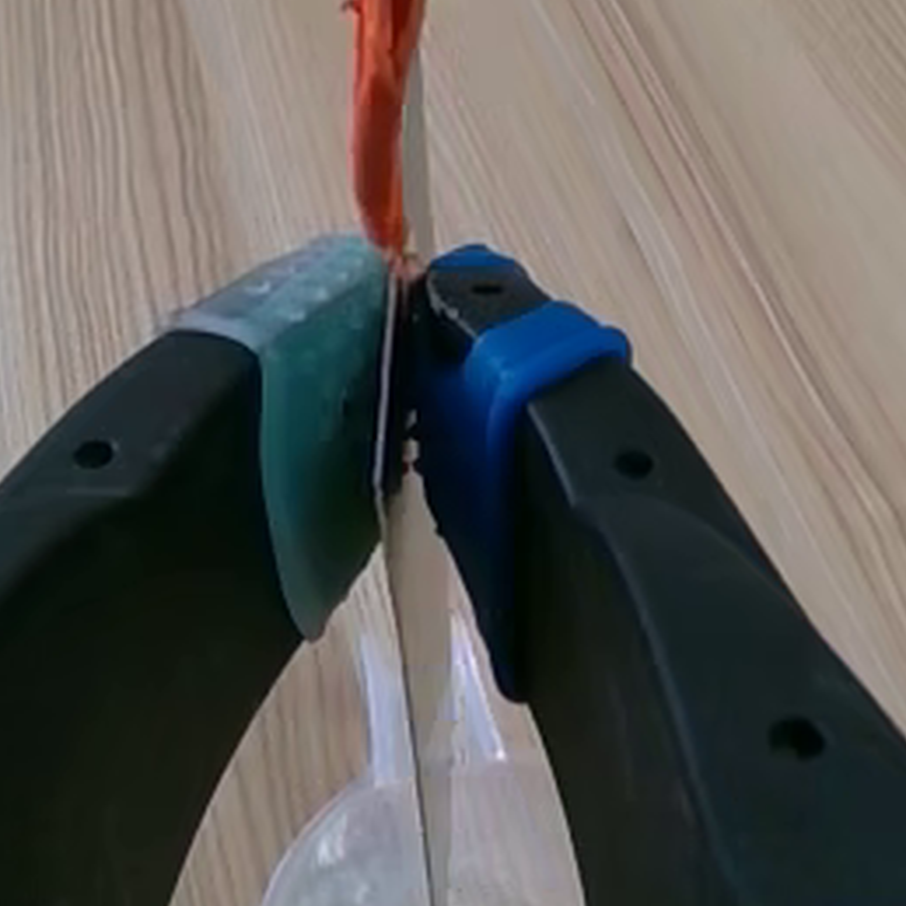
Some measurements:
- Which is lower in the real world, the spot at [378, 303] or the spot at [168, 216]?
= spot at [168, 216]
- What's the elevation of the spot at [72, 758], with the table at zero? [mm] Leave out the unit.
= 321
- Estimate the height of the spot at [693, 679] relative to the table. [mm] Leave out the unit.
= 333
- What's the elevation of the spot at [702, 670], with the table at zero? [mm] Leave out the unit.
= 333
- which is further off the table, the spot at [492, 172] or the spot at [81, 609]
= spot at [81, 609]
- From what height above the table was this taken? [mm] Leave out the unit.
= 399
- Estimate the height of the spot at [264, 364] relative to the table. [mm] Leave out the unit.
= 317
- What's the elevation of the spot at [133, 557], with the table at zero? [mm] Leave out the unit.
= 324
